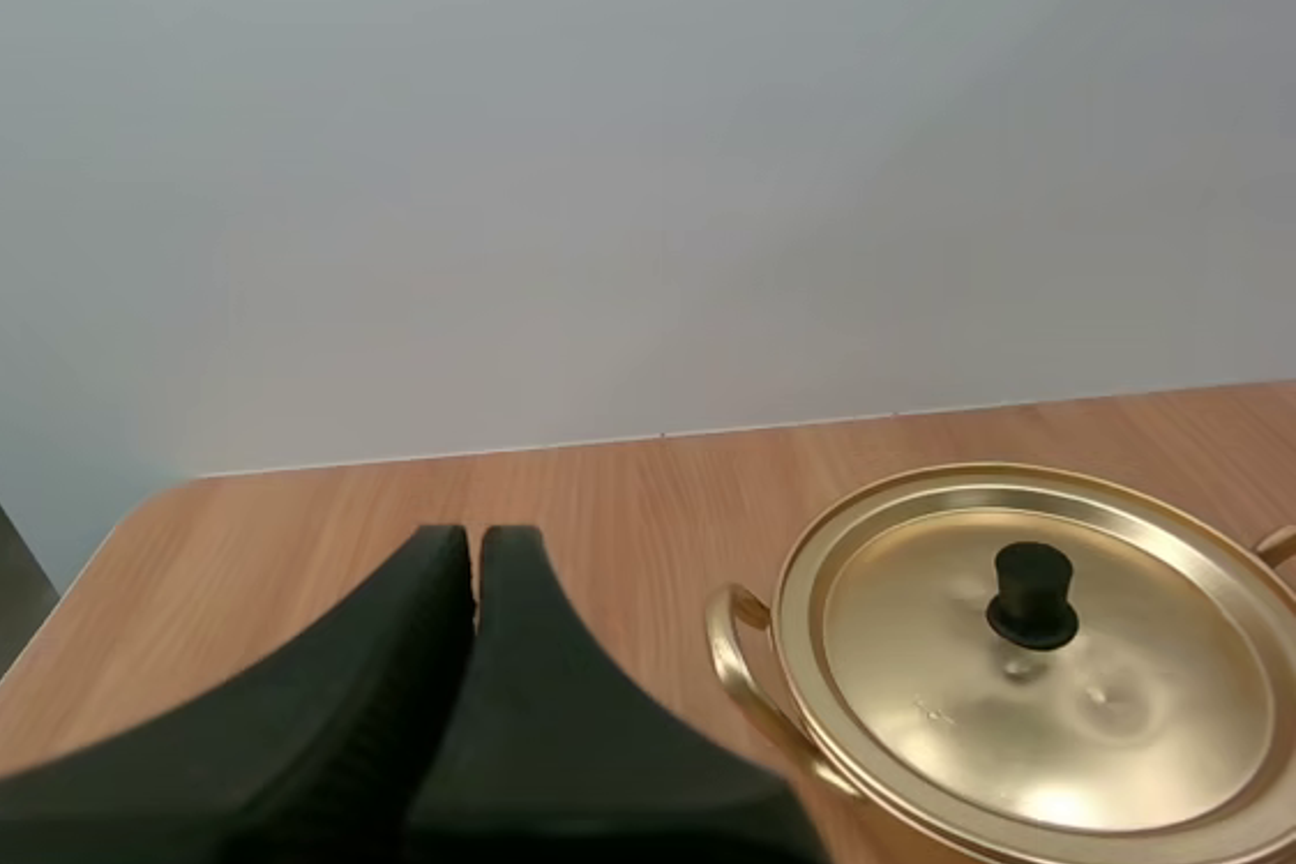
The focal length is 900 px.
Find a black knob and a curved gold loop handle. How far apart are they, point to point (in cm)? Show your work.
Black knob: pixel (1031, 616), depth ≈ 28.7 cm
Curved gold loop handle: pixel (734, 604), depth ≈ 31.7 cm
Difference in the image plane ≈ 9.0 cm
Depth difference = 31.7 - 28.7 = 3.0 cm
Distance = √(difference in the image plane² + depth difference²) = √(9.0² + 3.0²) = 9.5 cm
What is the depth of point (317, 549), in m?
0.50
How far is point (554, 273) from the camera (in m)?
0.48
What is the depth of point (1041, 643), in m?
0.28
